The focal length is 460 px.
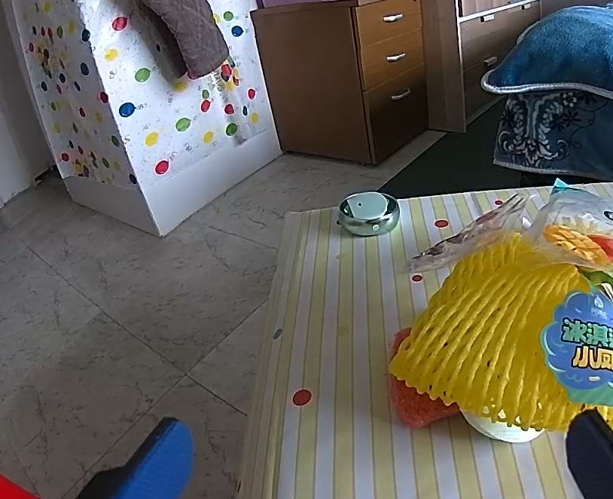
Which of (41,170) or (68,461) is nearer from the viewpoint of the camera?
(68,461)

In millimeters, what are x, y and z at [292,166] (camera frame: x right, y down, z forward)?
(-56, -308, 1724)

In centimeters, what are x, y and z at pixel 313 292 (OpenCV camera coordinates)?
(0.7, 4.1, 44.5)

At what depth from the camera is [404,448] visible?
28.6cm

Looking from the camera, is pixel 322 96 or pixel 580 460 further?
pixel 322 96

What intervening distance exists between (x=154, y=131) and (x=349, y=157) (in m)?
0.681

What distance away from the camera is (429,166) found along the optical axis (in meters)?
1.497

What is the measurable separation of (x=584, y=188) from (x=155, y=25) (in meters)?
1.176

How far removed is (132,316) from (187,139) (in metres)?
0.607

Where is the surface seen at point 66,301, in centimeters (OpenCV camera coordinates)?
(-78.5, 14.6, 135.9)

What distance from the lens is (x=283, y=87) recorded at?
1632 mm

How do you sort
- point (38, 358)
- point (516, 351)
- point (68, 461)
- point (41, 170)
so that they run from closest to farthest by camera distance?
1. point (516, 351)
2. point (68, 461)
3. point (38, 358)
4. point (41, 170)

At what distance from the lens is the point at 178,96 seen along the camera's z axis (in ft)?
4.617

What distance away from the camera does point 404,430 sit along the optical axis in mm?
298

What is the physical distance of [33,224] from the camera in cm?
200.4

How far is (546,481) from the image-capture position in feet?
0.775

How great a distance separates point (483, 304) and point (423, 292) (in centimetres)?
16.0

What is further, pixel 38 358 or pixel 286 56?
pixel 286 56

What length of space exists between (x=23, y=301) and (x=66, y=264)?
21.5cm

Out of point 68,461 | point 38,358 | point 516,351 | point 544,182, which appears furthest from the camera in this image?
point 38,358

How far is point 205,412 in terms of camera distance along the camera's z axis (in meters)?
0.892

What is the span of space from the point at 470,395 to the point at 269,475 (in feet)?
0.511

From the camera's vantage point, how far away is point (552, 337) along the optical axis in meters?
0.216
